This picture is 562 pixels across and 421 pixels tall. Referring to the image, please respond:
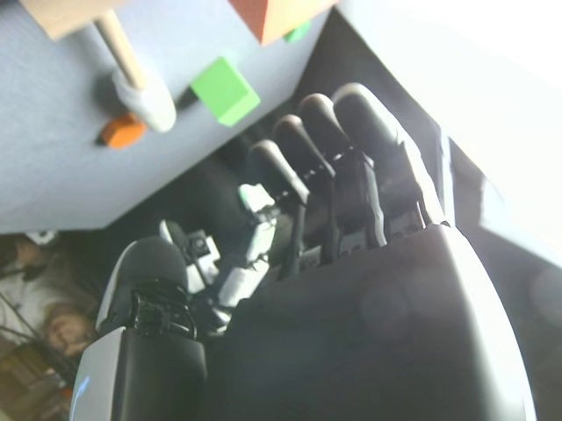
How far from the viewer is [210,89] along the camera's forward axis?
423 mm

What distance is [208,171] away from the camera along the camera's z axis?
89.2 centimetres
